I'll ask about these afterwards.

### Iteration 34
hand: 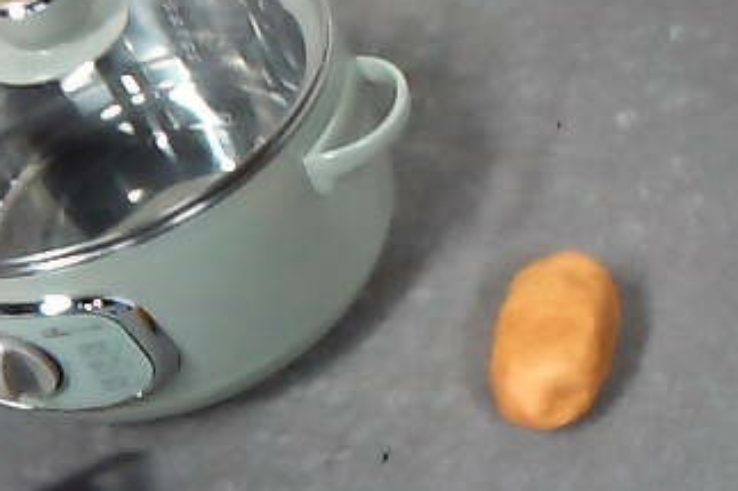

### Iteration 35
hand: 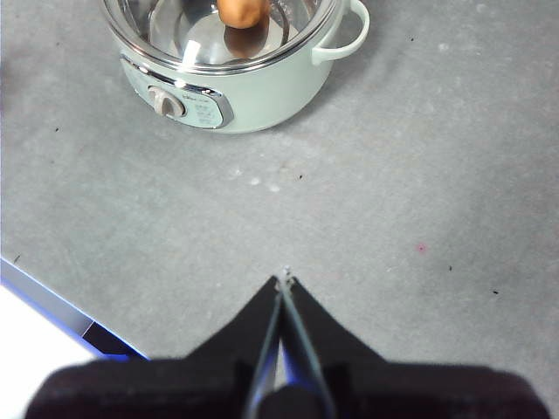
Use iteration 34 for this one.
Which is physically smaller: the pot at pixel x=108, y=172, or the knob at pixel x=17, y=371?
the knob
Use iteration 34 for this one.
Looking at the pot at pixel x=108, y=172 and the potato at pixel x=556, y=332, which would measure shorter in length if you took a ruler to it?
the potato
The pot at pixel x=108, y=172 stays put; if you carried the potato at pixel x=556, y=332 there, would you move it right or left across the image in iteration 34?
left
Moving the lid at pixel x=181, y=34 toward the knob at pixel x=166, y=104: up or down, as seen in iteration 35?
down
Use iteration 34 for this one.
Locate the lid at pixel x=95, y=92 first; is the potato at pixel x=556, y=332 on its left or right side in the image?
right
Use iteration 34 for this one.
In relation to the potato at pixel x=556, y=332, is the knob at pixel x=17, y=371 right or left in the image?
left
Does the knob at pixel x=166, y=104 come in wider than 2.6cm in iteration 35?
yes
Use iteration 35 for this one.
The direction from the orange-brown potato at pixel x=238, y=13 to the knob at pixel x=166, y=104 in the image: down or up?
down
